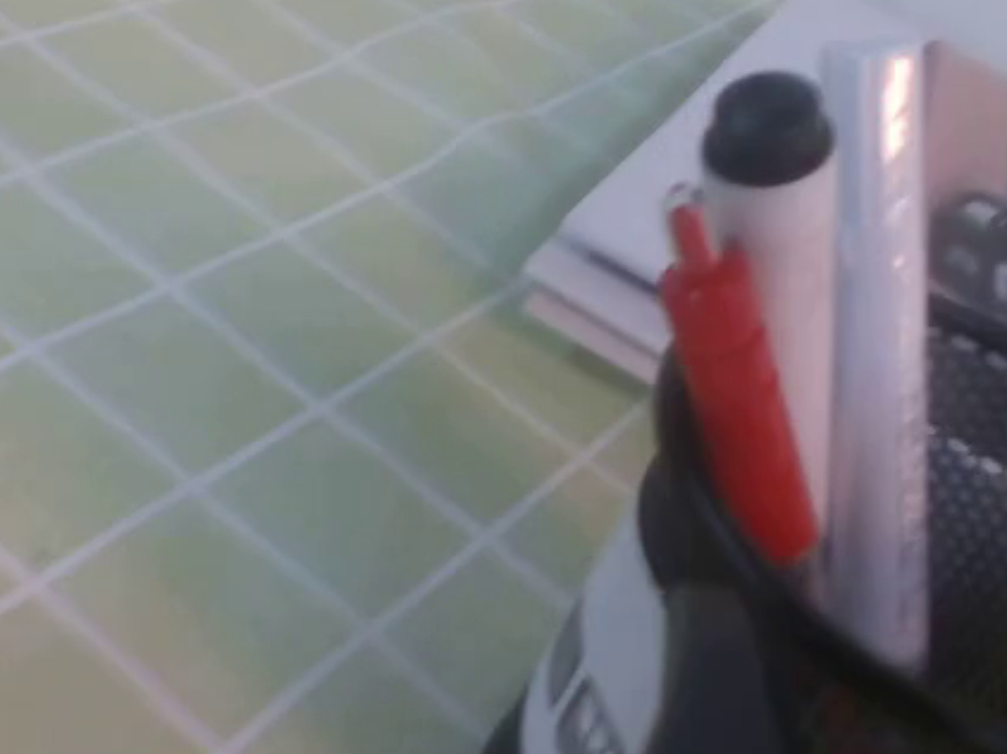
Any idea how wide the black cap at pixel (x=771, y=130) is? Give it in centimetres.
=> 1.4 centimetres
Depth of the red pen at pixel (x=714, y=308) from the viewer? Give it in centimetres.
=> 17.6 centimetres
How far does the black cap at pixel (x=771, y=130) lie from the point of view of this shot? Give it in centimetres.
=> 17.2 centimetres
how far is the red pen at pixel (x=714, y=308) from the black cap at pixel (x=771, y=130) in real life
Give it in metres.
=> 0.022 metres
